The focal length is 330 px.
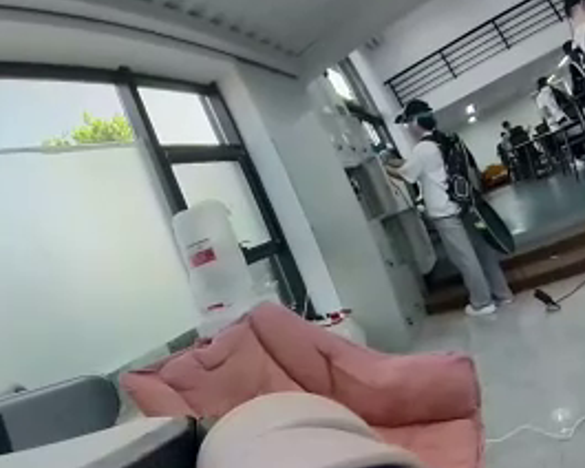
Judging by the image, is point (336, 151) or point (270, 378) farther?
point (336, 151)

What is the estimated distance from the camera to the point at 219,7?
2.362 m

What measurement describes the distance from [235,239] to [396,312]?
1454 mm

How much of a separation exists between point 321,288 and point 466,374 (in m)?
1.890

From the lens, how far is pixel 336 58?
3.489 metres

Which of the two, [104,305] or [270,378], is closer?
[270,378]

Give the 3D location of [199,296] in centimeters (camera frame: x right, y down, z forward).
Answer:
(-41.2, 28.6, 145.5)

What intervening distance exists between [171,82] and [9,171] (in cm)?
155.4

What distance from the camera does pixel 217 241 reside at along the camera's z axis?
4.683 ft

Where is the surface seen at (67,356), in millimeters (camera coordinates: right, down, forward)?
(-1000, 564, 1228)

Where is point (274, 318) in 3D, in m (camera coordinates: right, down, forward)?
(-0.055, 0.294, 1.148)

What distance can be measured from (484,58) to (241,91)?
5.065 meters

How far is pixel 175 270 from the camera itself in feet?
6.246

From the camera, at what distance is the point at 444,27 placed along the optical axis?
559.6cm

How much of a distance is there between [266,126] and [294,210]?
71.9 cm

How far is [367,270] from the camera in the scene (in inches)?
97.39

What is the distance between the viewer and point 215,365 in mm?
934

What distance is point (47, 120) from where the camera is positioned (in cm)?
153.0

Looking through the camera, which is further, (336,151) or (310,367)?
(336,151)

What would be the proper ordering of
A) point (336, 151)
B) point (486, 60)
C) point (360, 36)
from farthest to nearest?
point (486, 60), point (360, 36), point (336, 151)

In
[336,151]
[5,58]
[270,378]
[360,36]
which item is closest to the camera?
[270,378]

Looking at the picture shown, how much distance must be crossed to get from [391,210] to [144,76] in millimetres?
2166

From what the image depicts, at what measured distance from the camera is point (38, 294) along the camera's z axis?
3.978 feet
